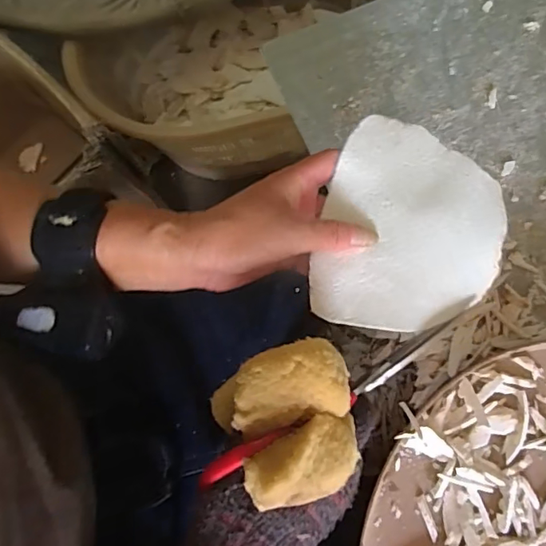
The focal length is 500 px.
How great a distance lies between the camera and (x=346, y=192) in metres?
0.34

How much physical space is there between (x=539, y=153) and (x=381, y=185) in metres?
0.18

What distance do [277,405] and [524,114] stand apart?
334mm

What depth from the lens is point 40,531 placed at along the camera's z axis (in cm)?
27.6

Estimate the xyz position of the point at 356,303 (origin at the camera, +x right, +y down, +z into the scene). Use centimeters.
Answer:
(5.7, 1.7, 32.1)

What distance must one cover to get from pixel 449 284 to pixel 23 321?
0.25 m

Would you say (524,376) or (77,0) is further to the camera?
(77,0)

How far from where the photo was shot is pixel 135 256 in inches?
12.42

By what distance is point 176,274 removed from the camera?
32.0 cm

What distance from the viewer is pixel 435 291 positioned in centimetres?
30.9

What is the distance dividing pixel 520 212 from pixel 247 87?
704mm

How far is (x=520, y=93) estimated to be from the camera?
407mm

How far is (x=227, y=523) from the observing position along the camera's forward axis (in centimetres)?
27.9

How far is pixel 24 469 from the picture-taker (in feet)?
0.90

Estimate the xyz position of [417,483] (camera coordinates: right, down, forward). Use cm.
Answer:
(10.5, 14.4, 35.8)

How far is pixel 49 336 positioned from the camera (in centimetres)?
31.4

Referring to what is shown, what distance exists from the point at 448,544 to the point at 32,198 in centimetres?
34.3

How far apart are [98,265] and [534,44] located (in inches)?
16.63

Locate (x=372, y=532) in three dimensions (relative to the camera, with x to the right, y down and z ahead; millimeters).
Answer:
(74, 174, 361)
